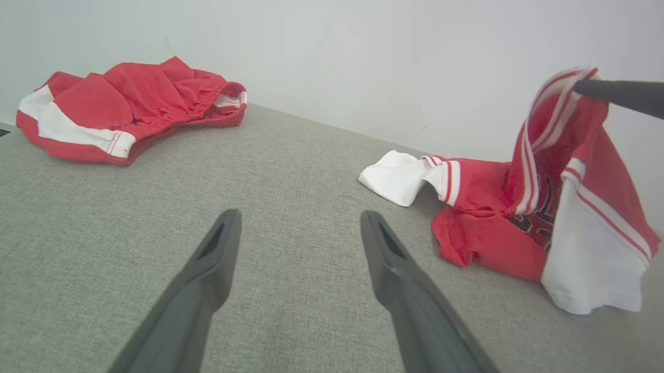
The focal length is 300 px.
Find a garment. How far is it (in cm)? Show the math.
Pixel: (94, 116)
Edges: (19, 128), (246, 97)
Apparent size = sqrt((246 - 19)**2 + (128 - 97)**2) = 229 px
Real size ~ 24.2 cm
Depth = focal length * real size / apparent size = 300 * 24.2 / 229 = 31.7 cm
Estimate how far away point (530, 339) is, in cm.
22.4
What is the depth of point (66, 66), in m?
0.656
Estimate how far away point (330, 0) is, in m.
0.553
